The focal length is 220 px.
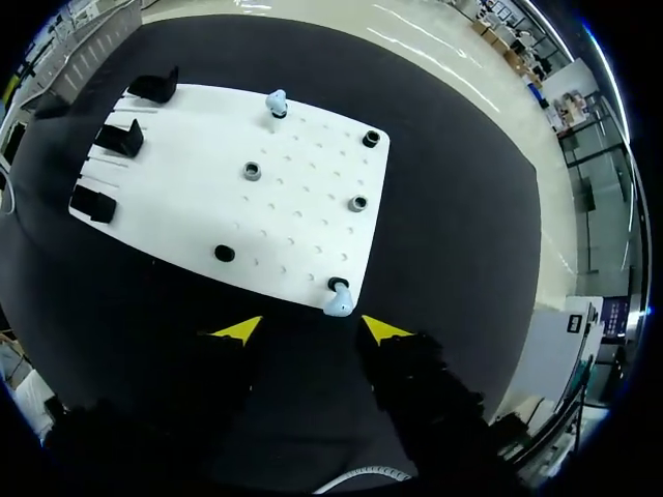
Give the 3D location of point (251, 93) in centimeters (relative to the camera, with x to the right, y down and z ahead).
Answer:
(-6.1, -13.3, 15.7)

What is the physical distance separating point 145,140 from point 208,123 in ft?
0.21

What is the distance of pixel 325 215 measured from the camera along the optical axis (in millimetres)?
160

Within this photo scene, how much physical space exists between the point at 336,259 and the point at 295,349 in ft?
0.25

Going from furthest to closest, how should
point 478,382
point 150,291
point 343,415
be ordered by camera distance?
point 478,382
point 343,415
point 150,291

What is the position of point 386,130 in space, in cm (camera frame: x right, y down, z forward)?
(6.6, -10.9, 18.8)

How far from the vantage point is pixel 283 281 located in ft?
0.49

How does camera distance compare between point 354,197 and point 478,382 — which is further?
point 478,382

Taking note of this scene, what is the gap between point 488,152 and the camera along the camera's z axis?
0.759 feet

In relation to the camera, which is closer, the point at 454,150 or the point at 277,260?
the point at 277,260

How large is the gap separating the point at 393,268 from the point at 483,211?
0.510 ft

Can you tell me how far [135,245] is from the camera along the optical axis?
12.6 cm

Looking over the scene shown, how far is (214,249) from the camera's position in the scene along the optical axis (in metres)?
0.14

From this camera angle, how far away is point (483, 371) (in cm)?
19.8

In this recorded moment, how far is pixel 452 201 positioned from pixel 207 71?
0.966 feet

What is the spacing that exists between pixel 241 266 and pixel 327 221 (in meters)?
0.07

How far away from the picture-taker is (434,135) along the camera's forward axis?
204 mm

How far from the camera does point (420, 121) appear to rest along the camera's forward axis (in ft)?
0.66

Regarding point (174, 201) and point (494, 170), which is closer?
point (174, 201)

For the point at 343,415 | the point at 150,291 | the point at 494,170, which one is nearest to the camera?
the point at 150,291

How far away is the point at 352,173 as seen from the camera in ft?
0.55

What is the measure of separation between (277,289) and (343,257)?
0.174 ft

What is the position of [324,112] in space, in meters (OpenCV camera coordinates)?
(0.005, -0.114, 0.169)
